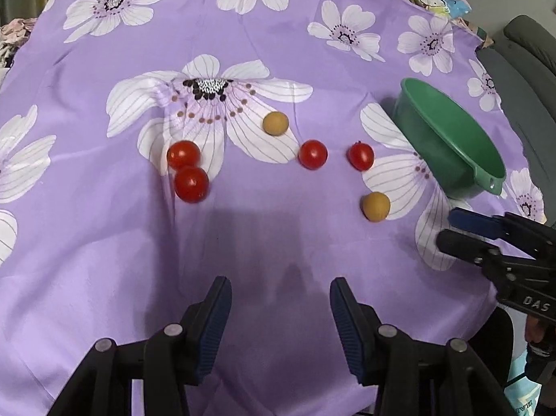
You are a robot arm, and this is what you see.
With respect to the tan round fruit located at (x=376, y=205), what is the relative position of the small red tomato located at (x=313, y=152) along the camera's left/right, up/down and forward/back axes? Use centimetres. 5.4 centimeters to the left, 4.8 centimeters up, 1.0 centimeters forward
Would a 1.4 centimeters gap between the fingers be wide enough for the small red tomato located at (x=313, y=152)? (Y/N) N
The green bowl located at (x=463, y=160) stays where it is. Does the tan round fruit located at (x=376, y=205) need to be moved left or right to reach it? right
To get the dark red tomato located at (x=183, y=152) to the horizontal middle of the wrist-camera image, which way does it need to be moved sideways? right
